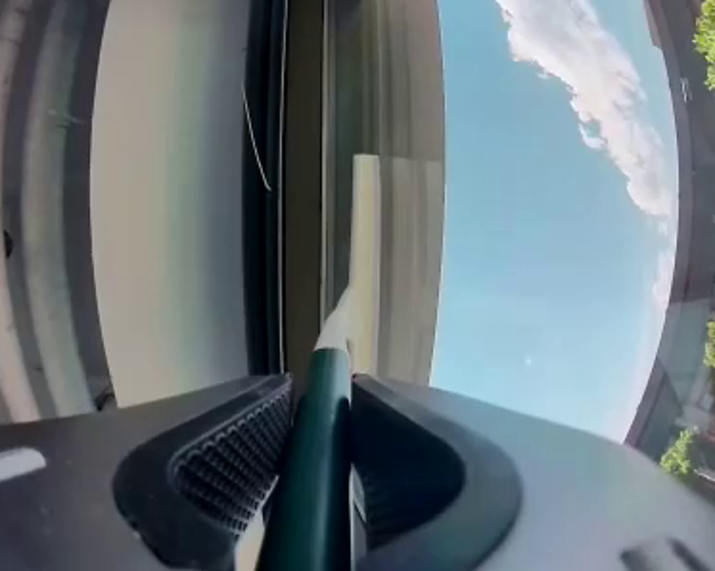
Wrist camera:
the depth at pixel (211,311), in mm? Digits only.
415
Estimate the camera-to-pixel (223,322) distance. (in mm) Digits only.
425
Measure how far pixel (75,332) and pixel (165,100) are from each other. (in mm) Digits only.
564
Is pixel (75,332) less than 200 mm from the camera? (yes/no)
no
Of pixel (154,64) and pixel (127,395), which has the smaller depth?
pixel (154,64)
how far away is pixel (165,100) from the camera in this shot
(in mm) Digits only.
314
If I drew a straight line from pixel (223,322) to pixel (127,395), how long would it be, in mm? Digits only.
216
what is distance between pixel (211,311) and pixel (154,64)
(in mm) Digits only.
392
